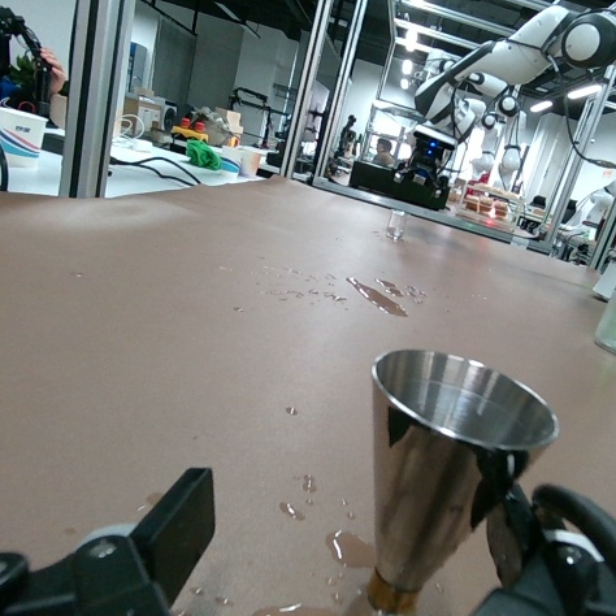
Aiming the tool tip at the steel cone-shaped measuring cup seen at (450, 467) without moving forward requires 1.1 inches right and 1.1 inches up.
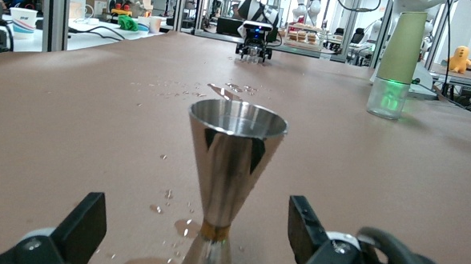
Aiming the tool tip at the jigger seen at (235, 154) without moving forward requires 0.7 inches right and 1.5 inches up.
